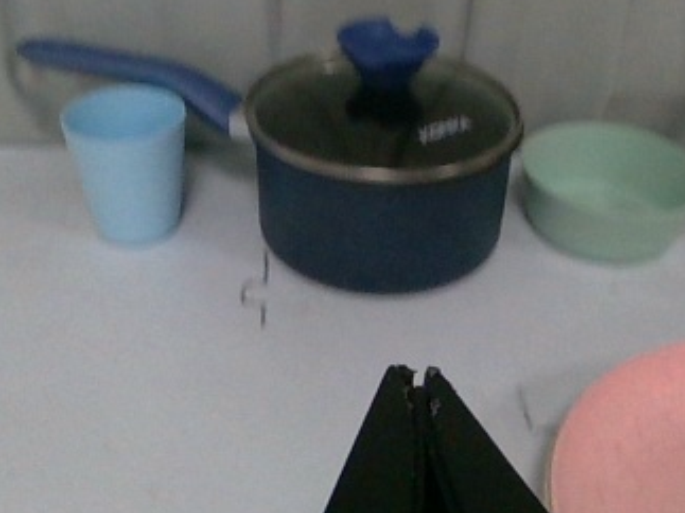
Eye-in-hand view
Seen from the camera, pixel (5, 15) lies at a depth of 21.8 inches.
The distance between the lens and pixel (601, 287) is 20.8 inches.
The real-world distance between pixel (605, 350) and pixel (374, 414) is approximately 16.5 inches.
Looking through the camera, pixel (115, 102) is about 21.1 inches away.
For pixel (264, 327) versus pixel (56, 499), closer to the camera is pixel (56, 499).
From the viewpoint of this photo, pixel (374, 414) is 3.5 inches away.
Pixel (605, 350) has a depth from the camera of 18.9 inches.
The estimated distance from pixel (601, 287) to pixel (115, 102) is 12.9 inches.
